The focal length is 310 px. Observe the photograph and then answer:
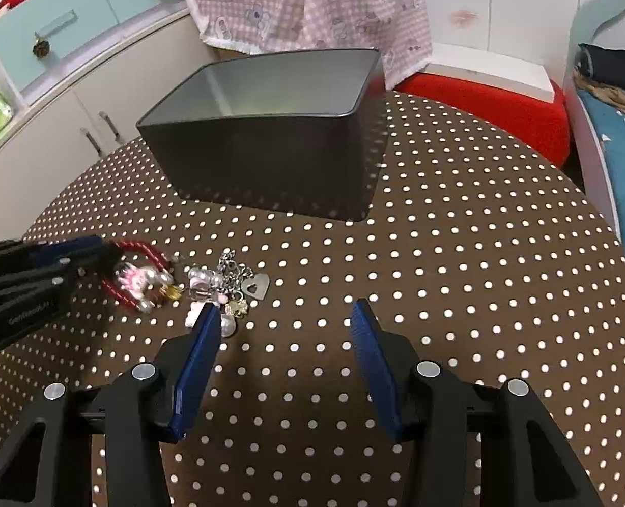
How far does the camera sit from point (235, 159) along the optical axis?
0.166 metres

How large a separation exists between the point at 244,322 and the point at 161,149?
0.400 feet

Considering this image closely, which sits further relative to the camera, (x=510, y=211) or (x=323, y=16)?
(x=323, y=16)

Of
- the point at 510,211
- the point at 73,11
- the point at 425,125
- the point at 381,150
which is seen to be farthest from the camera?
the point at 73,11

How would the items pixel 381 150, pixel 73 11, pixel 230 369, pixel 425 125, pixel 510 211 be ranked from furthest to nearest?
pixel 73 11
pixel 425 125
pixel 381 150
pixel 510 211
pixel 230 369

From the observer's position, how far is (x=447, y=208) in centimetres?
17.1

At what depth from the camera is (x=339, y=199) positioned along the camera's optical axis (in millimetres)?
167

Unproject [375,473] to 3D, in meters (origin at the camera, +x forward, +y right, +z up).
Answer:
(0.102, 0.027, -0.088)

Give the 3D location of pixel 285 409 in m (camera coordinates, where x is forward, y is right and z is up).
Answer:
(0.124, -0.010, -0.068)

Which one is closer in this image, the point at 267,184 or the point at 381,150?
the point at 267,184

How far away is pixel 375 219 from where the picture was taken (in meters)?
0.176

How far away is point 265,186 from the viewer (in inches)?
7.01

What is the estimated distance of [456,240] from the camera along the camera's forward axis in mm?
158

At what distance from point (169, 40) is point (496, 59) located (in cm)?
122.3

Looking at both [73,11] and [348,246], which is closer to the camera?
[348,246]

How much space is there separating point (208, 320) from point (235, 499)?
82 mm

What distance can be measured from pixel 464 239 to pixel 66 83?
893 millimetres

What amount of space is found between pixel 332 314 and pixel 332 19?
2.551 feet

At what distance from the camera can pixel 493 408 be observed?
0.066 metres

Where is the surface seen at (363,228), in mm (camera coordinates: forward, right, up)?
(174, 29, 14)

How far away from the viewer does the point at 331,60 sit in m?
0.170

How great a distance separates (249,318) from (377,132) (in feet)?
0.418

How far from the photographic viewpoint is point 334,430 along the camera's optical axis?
115 millimetres
